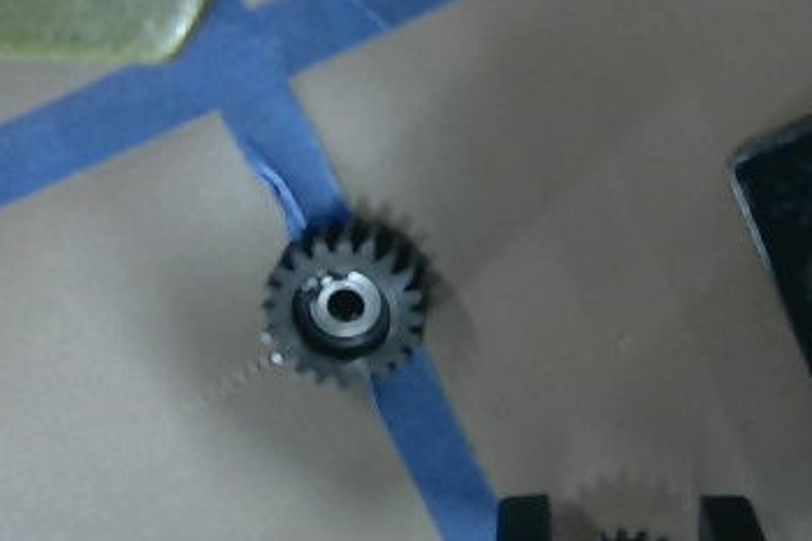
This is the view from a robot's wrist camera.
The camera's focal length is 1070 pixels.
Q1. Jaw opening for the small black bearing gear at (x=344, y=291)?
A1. 2.1 centimetres.

